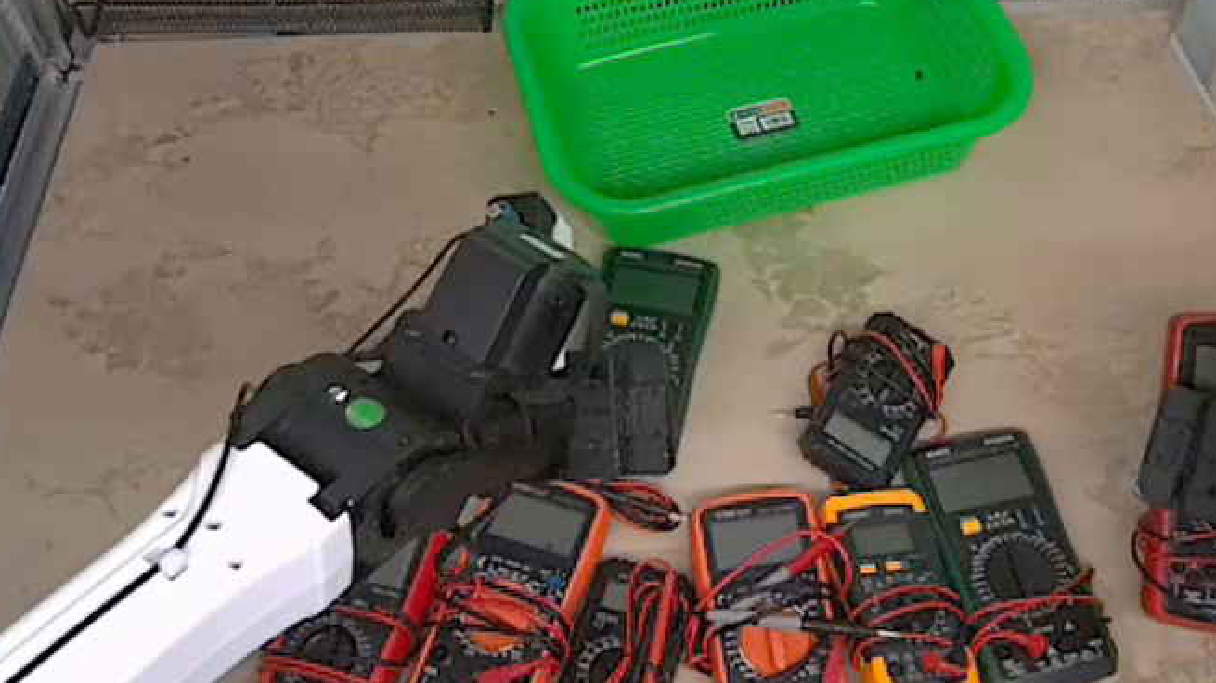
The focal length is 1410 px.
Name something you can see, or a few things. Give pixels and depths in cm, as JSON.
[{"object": "dark green multimeter in row", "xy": [1040, 622], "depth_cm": 86.2}, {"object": "black multimeter with leads", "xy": [619, 669], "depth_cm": 83.3}, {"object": "green plastic basket", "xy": [693, 82], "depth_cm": 118.2}, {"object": "yellow multimeter", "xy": [916, 641], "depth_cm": 84.3}]
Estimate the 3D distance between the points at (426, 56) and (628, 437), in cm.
56.4
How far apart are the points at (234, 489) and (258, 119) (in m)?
0.687
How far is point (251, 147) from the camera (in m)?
1.155
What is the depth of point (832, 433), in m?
0.935
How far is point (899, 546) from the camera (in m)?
0.901
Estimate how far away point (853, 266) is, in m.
1.067
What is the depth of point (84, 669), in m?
0.460
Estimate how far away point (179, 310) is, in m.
1.053
